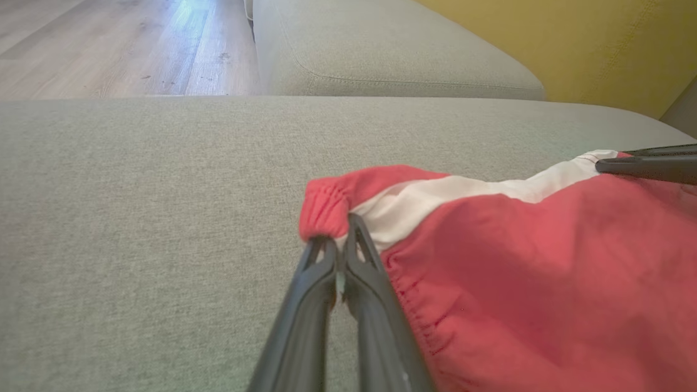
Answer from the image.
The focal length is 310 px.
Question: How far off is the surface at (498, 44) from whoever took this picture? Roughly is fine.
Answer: ~83 centimetres.

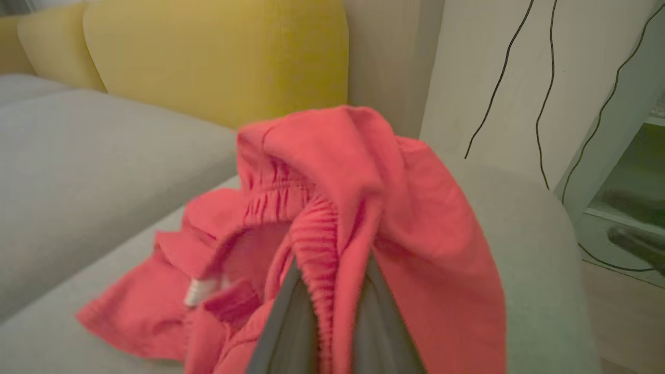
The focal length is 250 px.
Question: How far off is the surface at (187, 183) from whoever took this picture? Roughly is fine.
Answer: ~48 centimetres.

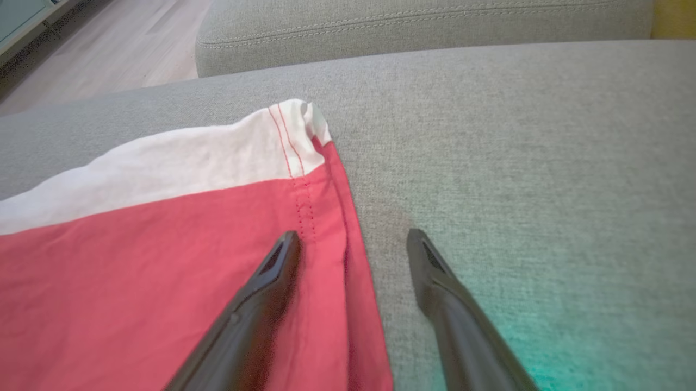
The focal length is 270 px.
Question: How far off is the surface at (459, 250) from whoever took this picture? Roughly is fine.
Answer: ~9 centimetres.

